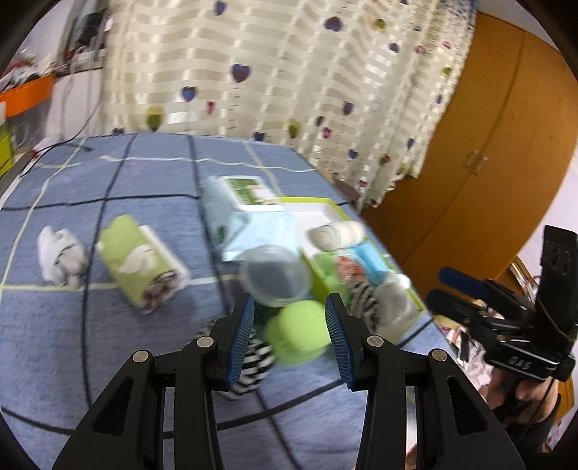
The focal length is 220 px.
How far is the surface at (450, 307) from where the picture was taken? Use a full sentence.
Answer:
The surface at (450, 307) lies at roughly 12.5 centimeters from the camera.
Measure how far the surface at (389, 69) and the surface at (197, 98) are from each other. Use a full sentence.
Answer:
The distance separating the surface at (389, 69) and the surface at (197, 98) is roughly 73.4 centimeters.
Give the 3D distance separating the surface at (450, 307) and the surface at (356, 354). Use a full sentence.
Answer:
distance from the surface at (450, 307) to the surface at (356, 354) is roughly 10.9 centimeters
